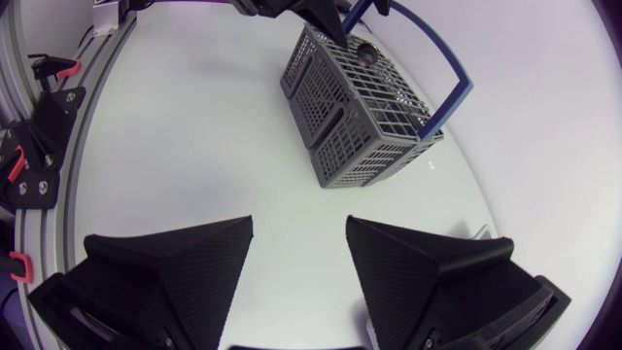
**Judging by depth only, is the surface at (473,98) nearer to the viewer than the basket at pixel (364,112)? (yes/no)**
no

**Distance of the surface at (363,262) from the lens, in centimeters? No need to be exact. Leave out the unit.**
9

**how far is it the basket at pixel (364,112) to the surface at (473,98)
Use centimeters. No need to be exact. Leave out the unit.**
61

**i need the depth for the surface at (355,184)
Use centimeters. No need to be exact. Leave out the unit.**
29

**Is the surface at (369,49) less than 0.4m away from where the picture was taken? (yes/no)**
yes

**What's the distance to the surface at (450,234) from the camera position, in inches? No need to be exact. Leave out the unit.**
14

